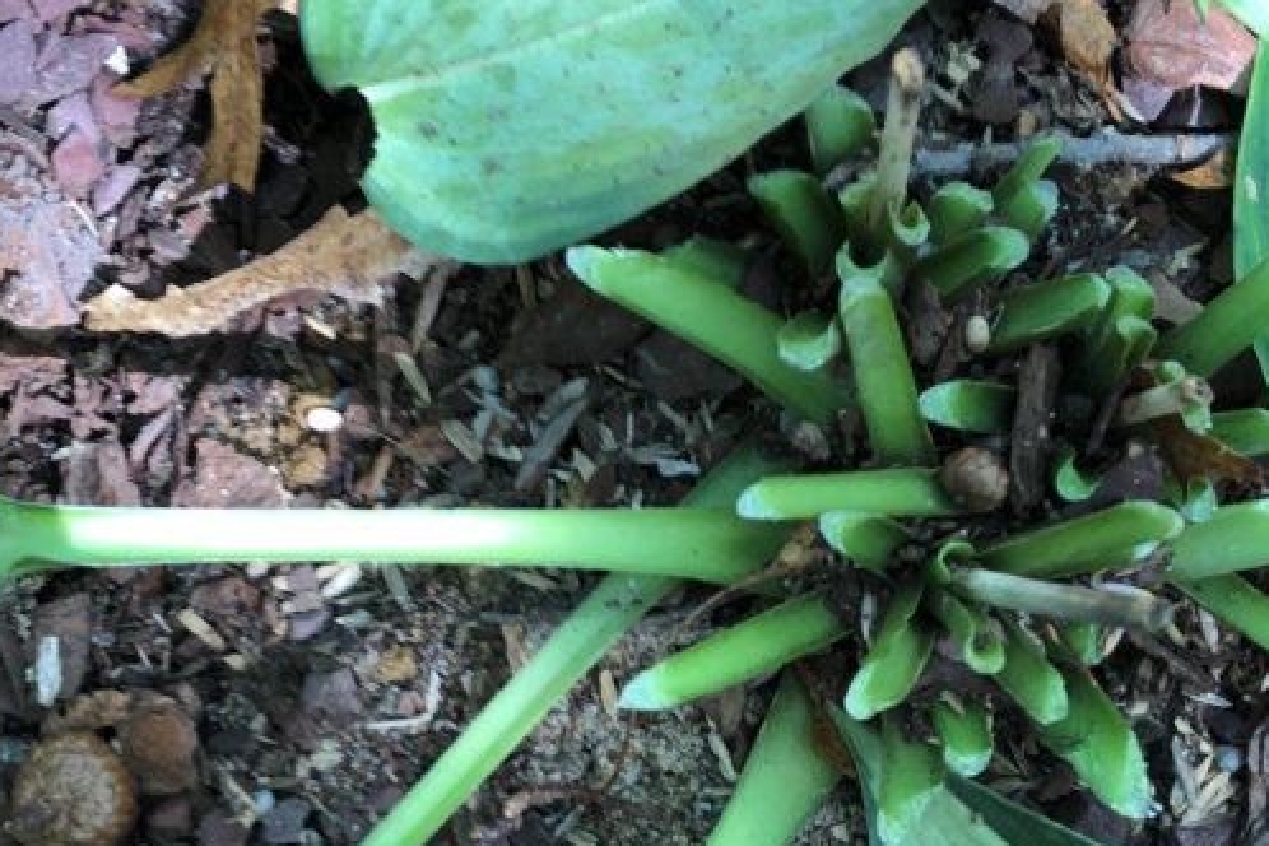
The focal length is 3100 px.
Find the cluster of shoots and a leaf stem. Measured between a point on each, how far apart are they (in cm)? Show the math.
Cluster of shoots: pixel (984, 459), depth: about 55.0 cm
Leaf stem: pixel (401, 538), depth: about 54.4 cm
Offset across the image: about 10.4 cm
Depth offset = 55.0 - 54.4 = 0.6 cm
Straight-line distance = sqrt(offset across the image^2 + depth offset^2) = sqrt(10.4^2 + 0.6^2) = 10.4 cm
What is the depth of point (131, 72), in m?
0.588
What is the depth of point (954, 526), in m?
0.565
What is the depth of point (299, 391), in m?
0.592
